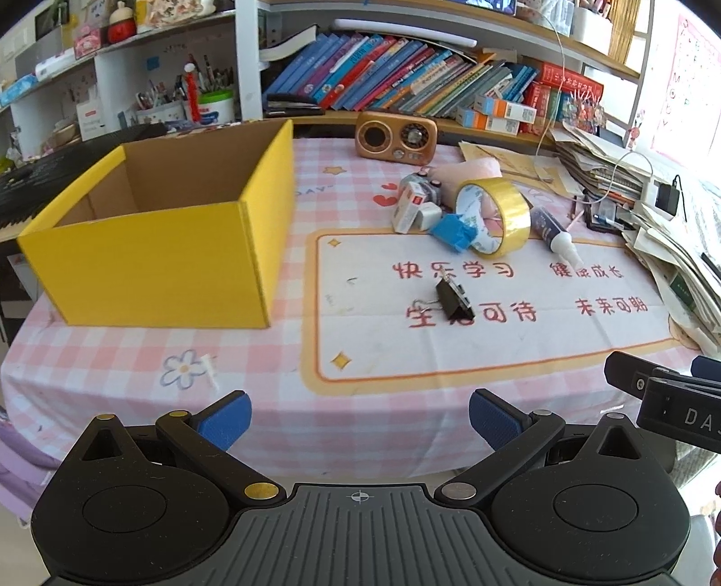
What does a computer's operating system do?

It manages the hardware and lets other programs run and share the computer's resources.

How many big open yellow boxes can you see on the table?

One

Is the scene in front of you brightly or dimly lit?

It is brightly lit, with the strongest light coming from the right side.

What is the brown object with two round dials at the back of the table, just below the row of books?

A retro-style radio

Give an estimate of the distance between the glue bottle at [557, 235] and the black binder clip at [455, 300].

200 millimeters

